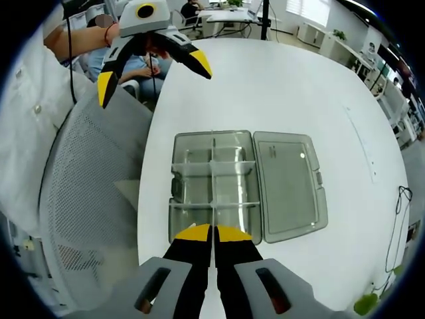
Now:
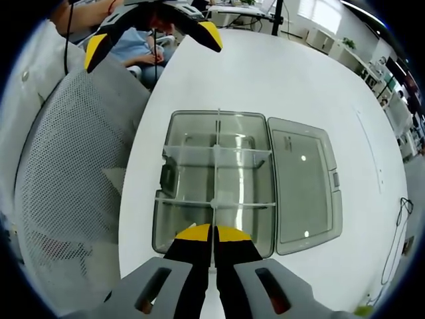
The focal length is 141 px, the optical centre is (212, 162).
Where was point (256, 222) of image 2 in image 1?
[250, 218]
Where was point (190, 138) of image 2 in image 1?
[191, 153]
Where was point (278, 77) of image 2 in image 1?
[266, 87]
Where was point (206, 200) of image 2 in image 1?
[208, 202]
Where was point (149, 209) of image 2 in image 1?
[162, 213]
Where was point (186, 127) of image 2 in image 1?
[187, 145]
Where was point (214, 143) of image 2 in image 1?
[210, 157]
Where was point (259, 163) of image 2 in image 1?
[248, 170]
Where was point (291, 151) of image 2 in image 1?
[276, 158]
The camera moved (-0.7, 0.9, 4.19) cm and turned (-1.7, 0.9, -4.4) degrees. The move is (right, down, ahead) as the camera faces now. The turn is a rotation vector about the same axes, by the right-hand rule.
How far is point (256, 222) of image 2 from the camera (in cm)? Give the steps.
In image 1: (250, 218)
Lens distortion: too large to triangulate
Depth ~ 15.3 cm
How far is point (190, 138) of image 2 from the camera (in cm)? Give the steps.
In image 1: (191, 153)
Lens distortion: small
With the camera's turn undone = (191, 153) rotated by (1.7, -0.9, 4.4) degrees = (190, 147)
Disparity in y = 147 - 138 = 9 px, too small to triangulate
Depth ~ 19.9 cm
